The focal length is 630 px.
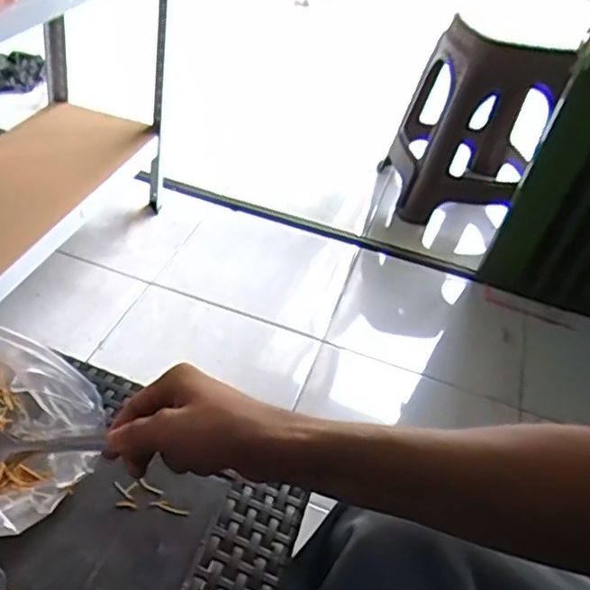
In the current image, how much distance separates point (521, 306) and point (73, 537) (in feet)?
4.466

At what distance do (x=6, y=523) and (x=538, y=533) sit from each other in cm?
32.0

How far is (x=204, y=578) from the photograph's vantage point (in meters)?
0.422

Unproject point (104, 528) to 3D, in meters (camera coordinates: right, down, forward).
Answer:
(-0.141, 0.174, 0.432)

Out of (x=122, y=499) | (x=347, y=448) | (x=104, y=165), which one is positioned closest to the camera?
(x=347, y=448)

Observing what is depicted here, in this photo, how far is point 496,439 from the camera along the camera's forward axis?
15.34 inches

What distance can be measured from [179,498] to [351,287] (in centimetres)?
178.5

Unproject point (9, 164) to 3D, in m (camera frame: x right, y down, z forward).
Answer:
(-0.589, -0.265, 1.239)

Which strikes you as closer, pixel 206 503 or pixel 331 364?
pixel 206 503

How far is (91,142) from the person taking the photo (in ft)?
4.575

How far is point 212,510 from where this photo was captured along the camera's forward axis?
18.44 inches

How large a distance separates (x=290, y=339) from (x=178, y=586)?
0.966 metres

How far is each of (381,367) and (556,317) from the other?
0.496 meters

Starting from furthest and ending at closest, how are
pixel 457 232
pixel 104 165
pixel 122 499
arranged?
pixel 457 232, pixel 104 165, pixel 122 499

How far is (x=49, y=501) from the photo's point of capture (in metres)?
0.410

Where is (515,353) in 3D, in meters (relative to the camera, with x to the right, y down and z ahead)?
(0.481, 0.146, 1.535)

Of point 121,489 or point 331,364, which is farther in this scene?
point 331,364

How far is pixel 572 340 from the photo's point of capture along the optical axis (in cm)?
159.0

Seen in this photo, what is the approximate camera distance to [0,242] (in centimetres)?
118.9

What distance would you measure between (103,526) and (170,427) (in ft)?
0.414

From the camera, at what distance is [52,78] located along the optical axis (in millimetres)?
1532

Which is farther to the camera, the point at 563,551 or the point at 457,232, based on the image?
the point at 457,232

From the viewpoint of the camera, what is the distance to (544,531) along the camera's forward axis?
383mm
